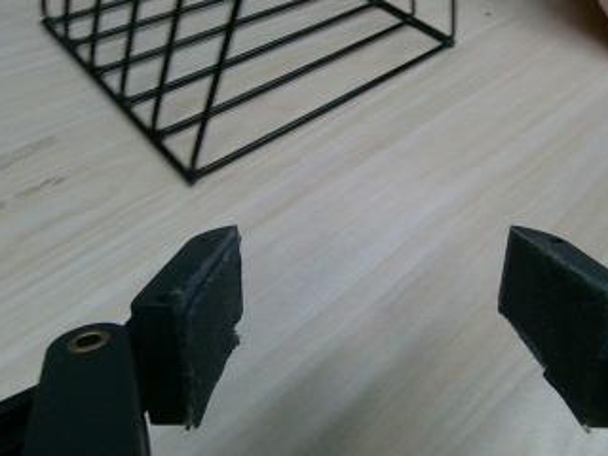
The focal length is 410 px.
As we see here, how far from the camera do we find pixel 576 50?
0.266 m

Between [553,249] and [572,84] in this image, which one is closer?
[553,249]

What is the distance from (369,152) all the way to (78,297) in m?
0.139

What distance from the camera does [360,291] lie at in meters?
0.160

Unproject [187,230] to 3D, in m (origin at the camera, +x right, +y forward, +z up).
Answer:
(-0.048, 0.175, -0.001)

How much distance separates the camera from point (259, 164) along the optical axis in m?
0.198

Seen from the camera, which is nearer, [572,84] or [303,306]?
[303,306]

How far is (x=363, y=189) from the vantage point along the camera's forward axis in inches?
7.49

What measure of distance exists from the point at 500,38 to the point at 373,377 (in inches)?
9.74

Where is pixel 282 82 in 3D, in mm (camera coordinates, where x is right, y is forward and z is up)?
(-12, 232, 81)

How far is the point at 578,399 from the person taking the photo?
0.070m

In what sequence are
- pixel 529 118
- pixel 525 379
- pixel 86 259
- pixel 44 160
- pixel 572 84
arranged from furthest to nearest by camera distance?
pixel 572 84
pixel 529 118
pixel 44 160
pixel 86 259
pixel 525 379

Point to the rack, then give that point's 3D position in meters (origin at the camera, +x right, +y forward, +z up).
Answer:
(219, 76), at (-0.045, 0.223, 0.080)

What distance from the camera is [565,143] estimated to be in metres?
0.212

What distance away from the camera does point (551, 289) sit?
78 millimetres

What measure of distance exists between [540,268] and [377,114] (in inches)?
6.11

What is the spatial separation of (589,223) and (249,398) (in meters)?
0.167

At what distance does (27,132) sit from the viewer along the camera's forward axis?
0.206 m
